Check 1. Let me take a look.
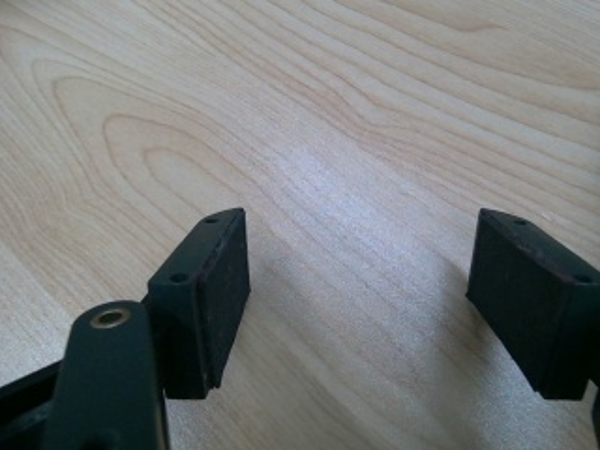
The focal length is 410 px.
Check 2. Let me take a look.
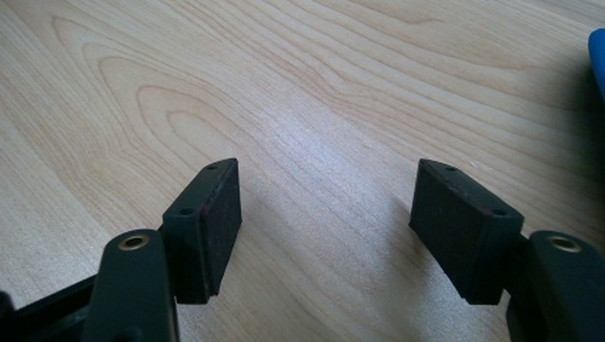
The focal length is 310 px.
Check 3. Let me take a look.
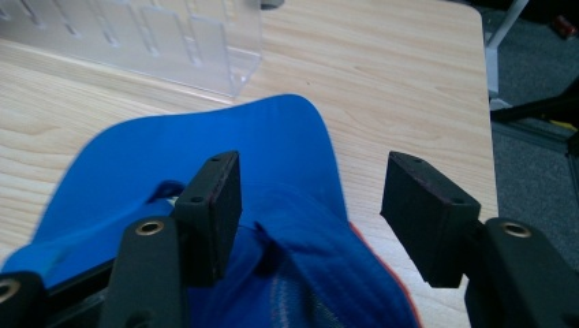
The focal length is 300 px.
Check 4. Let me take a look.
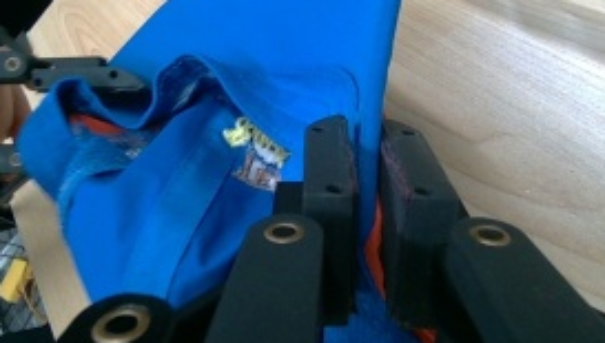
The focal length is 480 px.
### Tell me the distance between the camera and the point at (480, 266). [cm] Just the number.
6.5

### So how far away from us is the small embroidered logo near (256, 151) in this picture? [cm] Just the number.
17.9

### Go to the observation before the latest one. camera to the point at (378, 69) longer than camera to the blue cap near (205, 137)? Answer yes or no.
yes

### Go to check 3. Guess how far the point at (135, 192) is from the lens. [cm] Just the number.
18.8

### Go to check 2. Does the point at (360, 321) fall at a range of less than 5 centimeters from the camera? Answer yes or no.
no

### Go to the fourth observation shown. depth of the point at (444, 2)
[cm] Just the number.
24.7

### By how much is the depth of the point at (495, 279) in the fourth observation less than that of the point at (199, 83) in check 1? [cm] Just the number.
8.5

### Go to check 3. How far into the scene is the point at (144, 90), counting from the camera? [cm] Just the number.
25.0

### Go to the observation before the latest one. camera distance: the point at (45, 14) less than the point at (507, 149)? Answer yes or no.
yes

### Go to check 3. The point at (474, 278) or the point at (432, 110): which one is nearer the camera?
point at (474, 278)

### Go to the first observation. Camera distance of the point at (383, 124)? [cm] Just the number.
13.4

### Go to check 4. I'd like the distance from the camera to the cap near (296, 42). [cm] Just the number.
17.9

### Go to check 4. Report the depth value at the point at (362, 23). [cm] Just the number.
15.4

